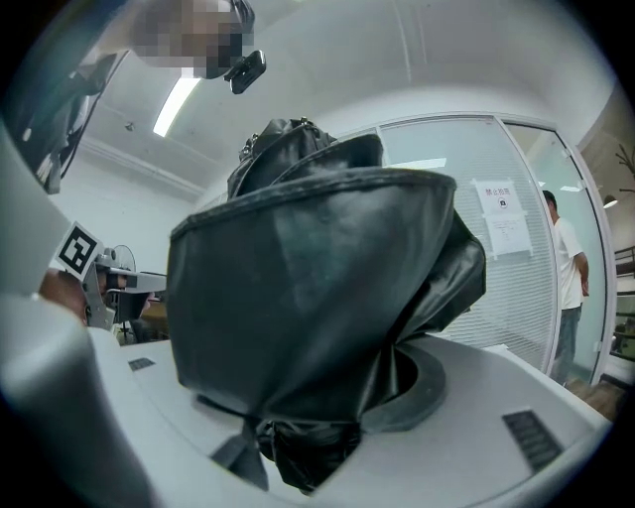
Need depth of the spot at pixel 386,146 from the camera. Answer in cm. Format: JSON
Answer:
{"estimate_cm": 83.9}
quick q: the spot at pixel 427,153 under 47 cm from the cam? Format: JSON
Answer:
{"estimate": false}
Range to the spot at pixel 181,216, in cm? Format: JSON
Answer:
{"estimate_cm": 194.5}
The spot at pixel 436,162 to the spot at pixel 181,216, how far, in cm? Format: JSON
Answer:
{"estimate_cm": 324.8}
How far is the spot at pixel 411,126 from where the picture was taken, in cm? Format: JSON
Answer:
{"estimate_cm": 77.0}
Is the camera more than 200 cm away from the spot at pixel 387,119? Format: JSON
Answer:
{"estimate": false}
